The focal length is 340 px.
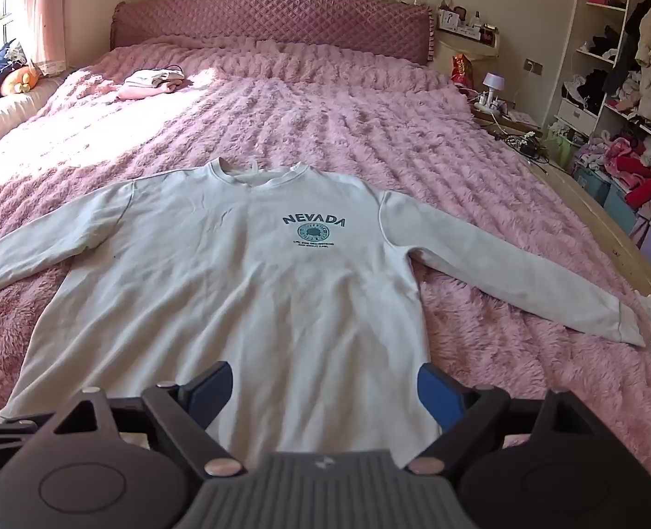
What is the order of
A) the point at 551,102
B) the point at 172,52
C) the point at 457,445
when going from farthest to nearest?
the point at 551,102, the point at 172,52, the point at 457,445

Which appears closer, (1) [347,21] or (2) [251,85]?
(2) [251,85]

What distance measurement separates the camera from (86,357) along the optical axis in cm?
27.2

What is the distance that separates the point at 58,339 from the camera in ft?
0.905

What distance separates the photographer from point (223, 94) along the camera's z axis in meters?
1.174

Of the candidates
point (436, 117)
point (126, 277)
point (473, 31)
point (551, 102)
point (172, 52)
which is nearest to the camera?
point (126, 277)

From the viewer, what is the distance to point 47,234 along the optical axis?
419 mm

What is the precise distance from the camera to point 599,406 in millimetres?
296

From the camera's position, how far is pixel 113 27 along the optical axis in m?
1.523

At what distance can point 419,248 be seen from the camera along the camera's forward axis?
484 millimetres

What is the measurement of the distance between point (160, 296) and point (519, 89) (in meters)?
2.786

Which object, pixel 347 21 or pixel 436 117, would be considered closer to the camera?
pixel 436 117

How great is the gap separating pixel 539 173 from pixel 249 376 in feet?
4.180

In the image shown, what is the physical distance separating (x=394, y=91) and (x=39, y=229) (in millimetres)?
1520

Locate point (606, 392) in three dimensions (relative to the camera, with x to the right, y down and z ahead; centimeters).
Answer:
(36.4, 15.7, 31.2)

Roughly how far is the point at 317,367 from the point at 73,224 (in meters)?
0.450

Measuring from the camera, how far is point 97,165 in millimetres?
644

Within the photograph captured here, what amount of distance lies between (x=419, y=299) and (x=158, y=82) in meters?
1.388

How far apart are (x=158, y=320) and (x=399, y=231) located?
14.70 inches

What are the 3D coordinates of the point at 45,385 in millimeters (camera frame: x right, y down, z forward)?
(-264, 108, 230)

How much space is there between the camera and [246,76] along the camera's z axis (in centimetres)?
145.0

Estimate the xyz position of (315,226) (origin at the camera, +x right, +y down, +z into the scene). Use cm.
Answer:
(-1.5, -5.8, 52.5)

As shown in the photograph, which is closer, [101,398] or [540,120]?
[101,398]
